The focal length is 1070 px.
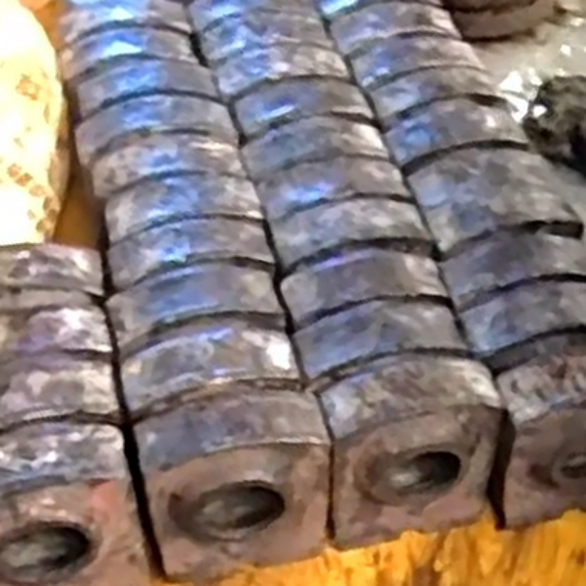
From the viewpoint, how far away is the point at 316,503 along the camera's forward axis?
0.944m

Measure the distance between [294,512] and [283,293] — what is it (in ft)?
0.679

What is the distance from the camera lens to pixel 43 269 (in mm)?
1007

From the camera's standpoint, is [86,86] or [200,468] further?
[86,86]

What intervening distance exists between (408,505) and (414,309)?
0.582 feet

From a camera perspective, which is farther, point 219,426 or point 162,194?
point 162,194

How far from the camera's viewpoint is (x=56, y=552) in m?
0.930

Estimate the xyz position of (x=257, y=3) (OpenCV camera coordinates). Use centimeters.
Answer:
(-4.0, -34.1, 130.6)

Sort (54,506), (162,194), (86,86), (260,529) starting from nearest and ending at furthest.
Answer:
(54,506), (260,529), (162,194), (86,86)

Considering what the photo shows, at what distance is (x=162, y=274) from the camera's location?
1003mm

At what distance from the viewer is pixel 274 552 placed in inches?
37.74

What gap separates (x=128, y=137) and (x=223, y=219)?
0.511ft

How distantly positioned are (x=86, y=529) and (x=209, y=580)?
0.150 metres

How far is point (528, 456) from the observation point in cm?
92.0

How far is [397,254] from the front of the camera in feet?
3.432

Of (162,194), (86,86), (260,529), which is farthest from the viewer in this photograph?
(86,86)

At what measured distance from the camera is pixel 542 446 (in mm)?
910

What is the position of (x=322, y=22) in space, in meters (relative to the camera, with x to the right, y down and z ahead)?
(0.036, -0.316, 1.284)

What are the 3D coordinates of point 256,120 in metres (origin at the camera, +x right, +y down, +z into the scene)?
(-0.038, -0.181, 1.160)

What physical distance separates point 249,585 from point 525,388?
30.4 centimetres

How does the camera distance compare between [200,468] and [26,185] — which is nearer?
[200,468]

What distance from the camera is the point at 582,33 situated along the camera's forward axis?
1494mm

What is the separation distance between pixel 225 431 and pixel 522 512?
12.17 inches
